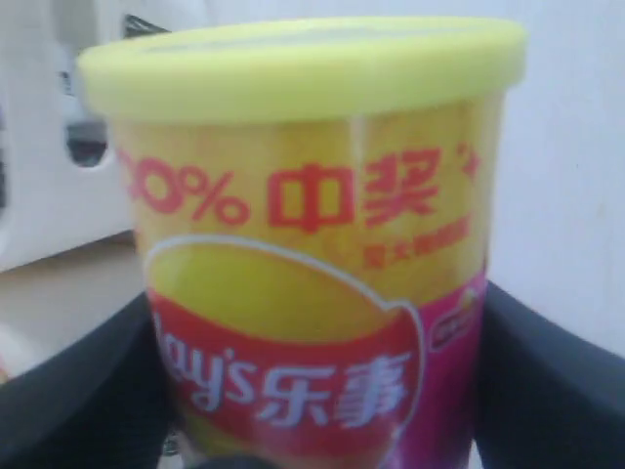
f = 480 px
Q1. Who is nearer to the camera, the surface at <313, 357> or the surface at <590, 154>?
A1. surface at <313, 357>

Q2. What's the distance from my viewpoint to the surface at <584, 303> (centimetres)? Just the number.
A2. 23.2

Q3. Find out if the surface at <590, 57> is farther than 14 cm from the camera
A3. yes

Q4. how far away is the surface at <568, 226> from the camera in this shot
Answer in centimetres. Just the number.
A4. 23.0

Q5. What is the depth value of the surface at <534, 173> (centimetres)? Just the number.
A5. 23.4

Q6. please estimate depth for the surface at <283, 287>
Answer in centimetres. Just the number.
A6. 7.2

